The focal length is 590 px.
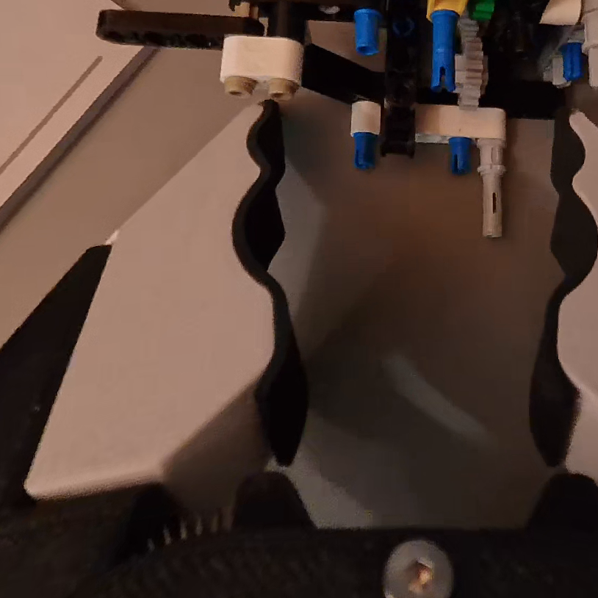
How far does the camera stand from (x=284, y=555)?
0.059m

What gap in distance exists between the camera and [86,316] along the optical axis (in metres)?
0.090

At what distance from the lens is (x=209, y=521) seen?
77 mm

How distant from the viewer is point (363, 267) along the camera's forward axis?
0.482 ft

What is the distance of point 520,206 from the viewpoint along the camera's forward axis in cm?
14.1

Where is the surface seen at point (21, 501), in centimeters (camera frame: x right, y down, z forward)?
(-2.5, 1.8, 7.3)

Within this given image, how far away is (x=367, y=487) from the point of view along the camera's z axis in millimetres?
146

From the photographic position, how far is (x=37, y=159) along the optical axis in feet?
0.506

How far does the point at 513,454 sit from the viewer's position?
0.142 m

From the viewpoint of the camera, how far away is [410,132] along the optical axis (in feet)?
0.430
